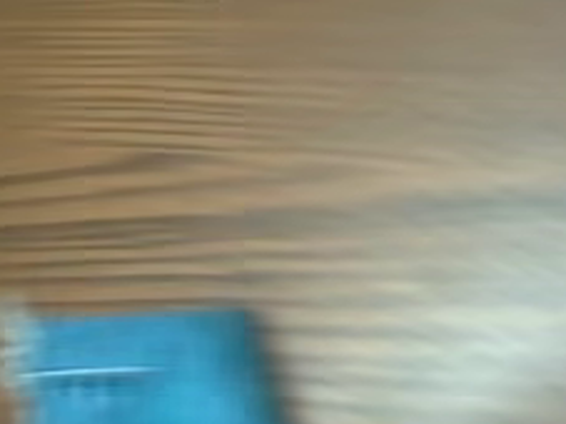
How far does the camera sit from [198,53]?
31.6 centimetres

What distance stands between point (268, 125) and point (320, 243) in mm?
49

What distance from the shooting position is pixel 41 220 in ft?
1.038

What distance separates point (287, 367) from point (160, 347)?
47 millimetres

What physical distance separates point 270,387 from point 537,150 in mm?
120

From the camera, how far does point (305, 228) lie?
28.8 cm

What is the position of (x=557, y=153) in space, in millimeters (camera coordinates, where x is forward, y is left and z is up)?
(272, -90, 19)

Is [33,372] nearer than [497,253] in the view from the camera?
No

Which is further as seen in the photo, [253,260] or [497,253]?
[253,260]

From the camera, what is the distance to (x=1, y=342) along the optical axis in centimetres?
30.8

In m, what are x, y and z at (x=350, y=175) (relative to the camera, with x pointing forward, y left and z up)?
(0.288, -0.023, 0.013)

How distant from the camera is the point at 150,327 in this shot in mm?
293

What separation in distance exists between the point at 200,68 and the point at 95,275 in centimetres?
9.0

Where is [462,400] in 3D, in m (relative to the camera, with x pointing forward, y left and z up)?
(0.261, -0.057, -0.060)

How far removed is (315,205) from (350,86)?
4.6 cm

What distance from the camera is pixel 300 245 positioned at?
0.942 ft

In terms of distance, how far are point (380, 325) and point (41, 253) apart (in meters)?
0.135

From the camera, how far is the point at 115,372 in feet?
0.958

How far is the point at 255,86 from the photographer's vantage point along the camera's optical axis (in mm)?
307

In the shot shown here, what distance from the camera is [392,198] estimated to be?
0.927 feet
